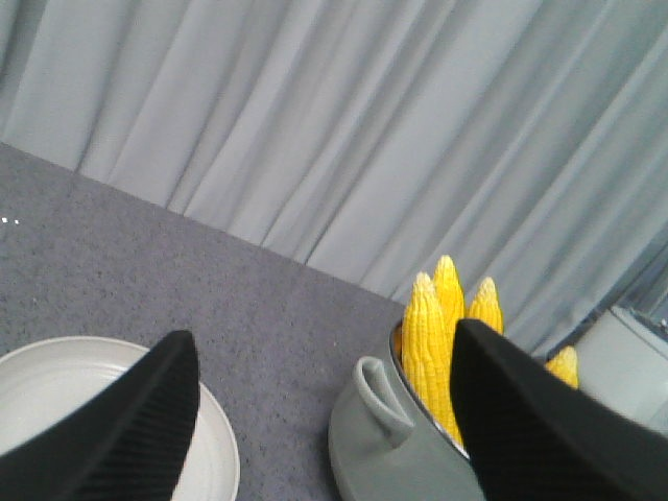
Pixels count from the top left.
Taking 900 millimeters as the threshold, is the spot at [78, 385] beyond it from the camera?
No
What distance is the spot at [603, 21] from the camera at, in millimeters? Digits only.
770
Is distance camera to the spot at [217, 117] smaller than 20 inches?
No
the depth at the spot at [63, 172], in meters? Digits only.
0.710
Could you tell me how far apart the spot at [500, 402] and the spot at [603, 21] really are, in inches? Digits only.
33.4
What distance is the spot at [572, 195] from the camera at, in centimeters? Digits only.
91.3
